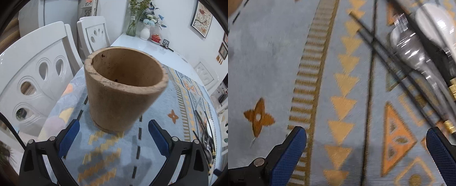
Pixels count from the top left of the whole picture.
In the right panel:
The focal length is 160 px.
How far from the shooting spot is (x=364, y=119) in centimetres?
17.9

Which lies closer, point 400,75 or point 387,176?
point 387,176

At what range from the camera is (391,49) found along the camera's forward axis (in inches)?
8.11

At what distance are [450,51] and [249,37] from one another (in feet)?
0.994

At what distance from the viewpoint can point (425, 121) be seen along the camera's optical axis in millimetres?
181

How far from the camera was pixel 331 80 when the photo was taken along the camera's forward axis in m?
0.189

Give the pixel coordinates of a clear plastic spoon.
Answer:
[410, 53]

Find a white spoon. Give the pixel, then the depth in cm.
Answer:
(442,31), 19.6 cm

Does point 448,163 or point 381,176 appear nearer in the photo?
point 448,163

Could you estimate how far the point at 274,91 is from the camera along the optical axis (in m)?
0.182

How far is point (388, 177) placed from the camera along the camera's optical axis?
0.527 ft

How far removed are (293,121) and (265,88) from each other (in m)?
0.055

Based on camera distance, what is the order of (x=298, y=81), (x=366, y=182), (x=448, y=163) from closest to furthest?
(x=448, y=163), (x=366, y=182), (x=298, y=81)

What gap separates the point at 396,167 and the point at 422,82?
11.7 centimetres

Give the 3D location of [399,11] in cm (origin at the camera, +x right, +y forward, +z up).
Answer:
(9.2, 22.7, 13.5)

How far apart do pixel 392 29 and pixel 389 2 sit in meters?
0.061

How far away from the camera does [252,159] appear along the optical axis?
157 millimetres

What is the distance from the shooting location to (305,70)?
7.51 inches

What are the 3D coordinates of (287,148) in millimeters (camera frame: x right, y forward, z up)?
(-33, 88, -33)
